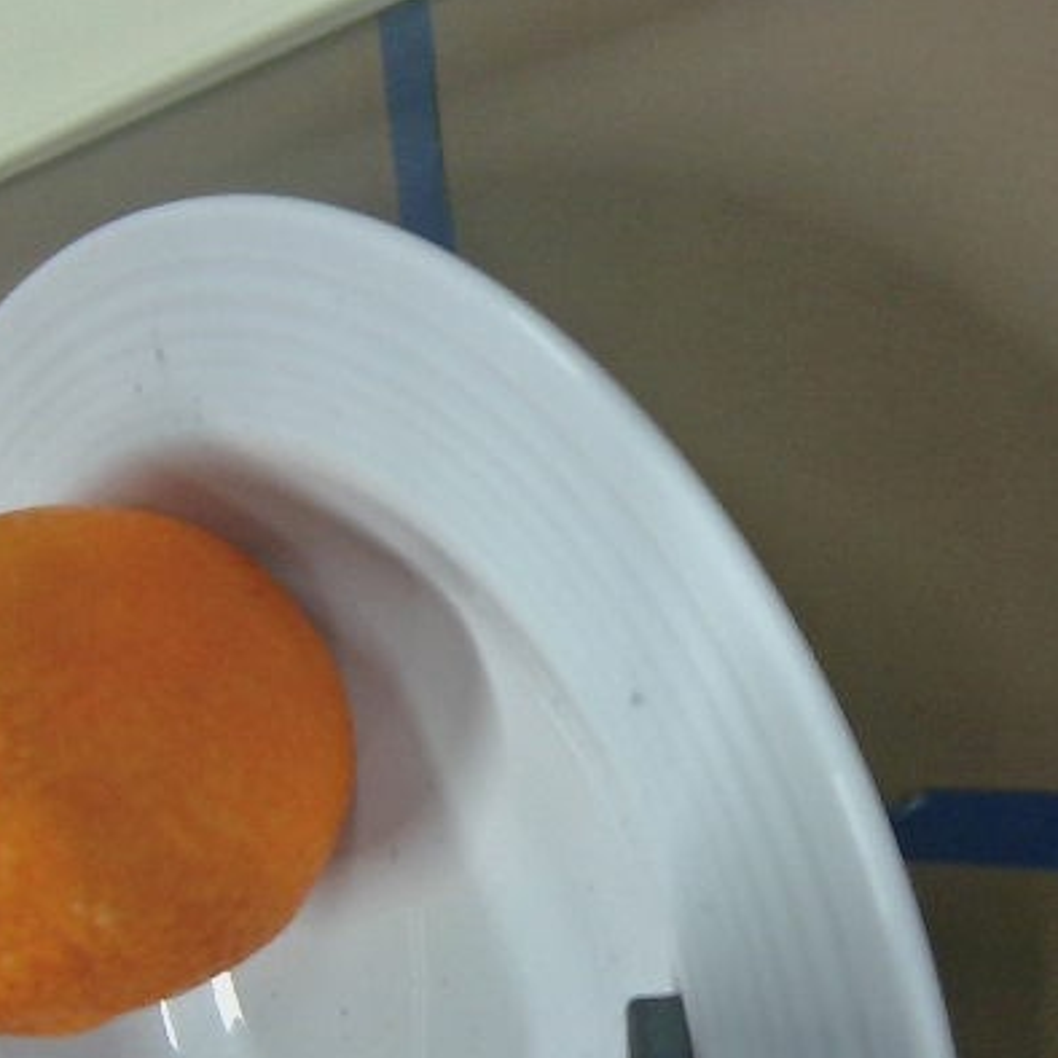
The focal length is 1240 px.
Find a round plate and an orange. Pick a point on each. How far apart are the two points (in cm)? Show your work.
Round plate: at (581, 844), depth ≈ 16.0 cm
Orange: at (63, 774), depth ≈ 13.3 cm
Gap across the image ≈ 5.6 cm
Depth gap = 16.0 - 13.3 = 2.7 cm
Total distance = √(gap across the image² + depth gap²) = √(5.6² + 2.7²) = 6.2 cm
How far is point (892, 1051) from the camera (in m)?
0.107
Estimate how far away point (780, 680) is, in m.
0.110
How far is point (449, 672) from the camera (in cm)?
16.4
